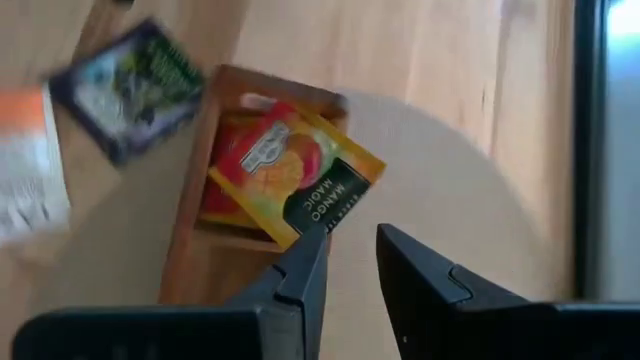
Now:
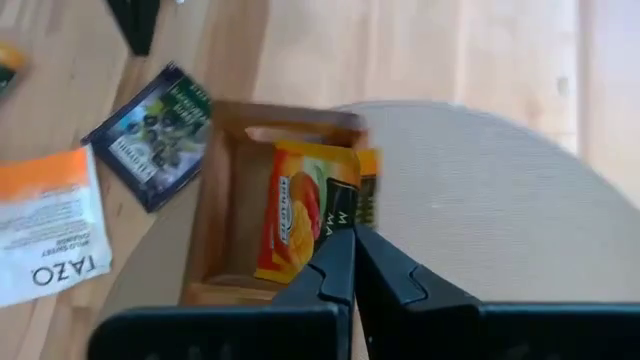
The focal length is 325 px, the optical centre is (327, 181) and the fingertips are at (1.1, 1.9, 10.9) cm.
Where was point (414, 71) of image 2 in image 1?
[375, 68]
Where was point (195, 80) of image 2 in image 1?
[173, 39]
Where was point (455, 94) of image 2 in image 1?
[406, 93]
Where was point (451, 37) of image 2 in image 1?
[407, 45]
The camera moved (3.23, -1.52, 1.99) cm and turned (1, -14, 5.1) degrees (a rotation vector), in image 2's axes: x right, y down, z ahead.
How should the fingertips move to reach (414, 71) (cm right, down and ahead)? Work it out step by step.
In image 1: (375, 68)
Lens distortion: small
Without the rotation = (375, 68) rotated by (-1, 14, -5.1) degrees = (449, 59)
Parallax in x = 449 − 414 = 35 px
Pixels from centre = 449 − 327 = 122 px
Depth = (focal length × move right − pixels from centre × move ahead) ÷ parallax = (325 × 3.23 − 122 × 1.99) ÷ 35 = (1049.75 − 242.78) ÷ 35 = 806.97 ÷ 35 = 23.1 cm
Right of the camera = (x − centre x) × depth ÷ focal length = (414 − 327) × 23.1 ÷ 325 = 6.2 cm
Down from the camera = (y − centre y) × depth ÷ focal length = (71 − 181) × 23.1 ÷ 325 = -7.8 cm
From the fingertips = (right, down, depth) − fingertips = (6.2, -7.8, 23.1) − (1.1, 1.9, 10.9) = (5.1, -9.7, 12.2) cm
Between the fingers? no
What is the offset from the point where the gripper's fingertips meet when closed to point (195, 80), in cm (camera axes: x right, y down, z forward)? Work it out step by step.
In image 1: (173, 39)
Lens distortion: small
Without the rotation = (173, 39) rotated by (-1, 14, -5.1) degrees = (252, 67)
Parallax in x = 252 − 195 = 57 px
Pixels from centre = 252 − 327 = -75 px
Depth = (focal length × move right − pixels from centre × move ahead) ÷ parallax = (325 × 3.23 − (-75) × 1.99) ÷ 57 = (1049.75 − (-149.25)) ÷ 57 = 1199 ÷ 57 = 21.0 cm
Right of the camera = (x − centre x) × depth ÷ focal length = (195 − 327) × 21.0 ÷ 325 = -8.5 cm
Down from the camera = (y − centre y) × depth ÷ focal length = (80 − 181) × 21.0 ÷ 325 = -6.5 cm
From the fingertips = (right, down, depth) − fingertips = (-8.5, -6.5, 21.0) − (1.1, 1.9, 10.9) = (-9.6, -8.4, 10.1) cm
Between the fingers? no
